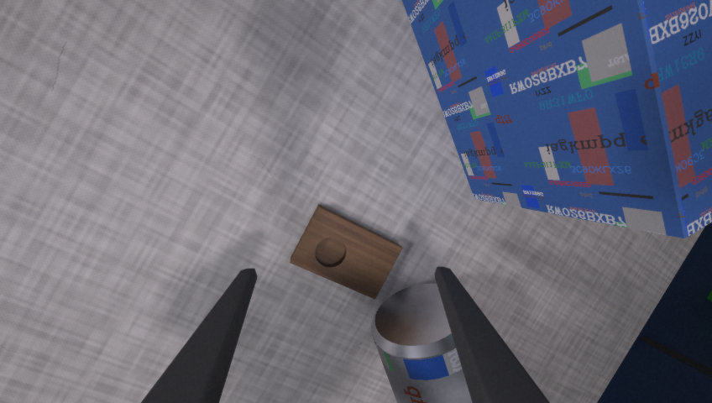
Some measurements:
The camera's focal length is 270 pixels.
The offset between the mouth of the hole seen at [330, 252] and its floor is 6 millimeters.
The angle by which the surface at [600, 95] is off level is 90 degrees.
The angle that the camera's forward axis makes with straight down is 13 degrees.
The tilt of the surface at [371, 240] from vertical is 90 degrees.
